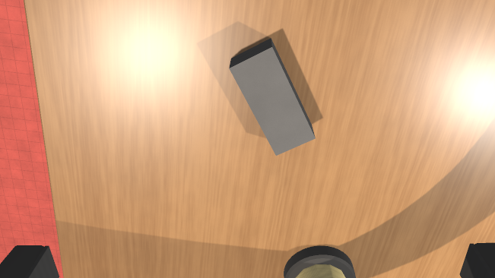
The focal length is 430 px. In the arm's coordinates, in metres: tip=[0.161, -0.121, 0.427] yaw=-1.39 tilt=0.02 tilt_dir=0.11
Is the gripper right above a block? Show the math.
Block: at (271, 96)
Going straight down, the gripper lands at: (257, 17)
Gap right in the image ≈ 0.012 m
Gap up in the image ≈ -0.064 m
Image right, in the arm's axes = (cos(yaw), sin(yaw)) = (cos(-1.39), sin(-1.39)) = (0.180, -0.984)
Image up, in the arm's axes = (-sin(yaw), cos(yaw)) = (0.984, 0.180)
Move = gap right × image right + gap up × image up = 0.012 × (0.180, -0.984) + (-0.064) × (0.984, 0.180) = (-0.061, -0.023) m
Goal = tip + move = (0.161, -0.121) + (-0.061, -0.023) = (0.100, -0.144) m
Length of the move = √((-0.061)² + (-0.023)²) = 0.065 m
Lined up (within 0.02 m)? 0.065 ≥ 0.02, so no
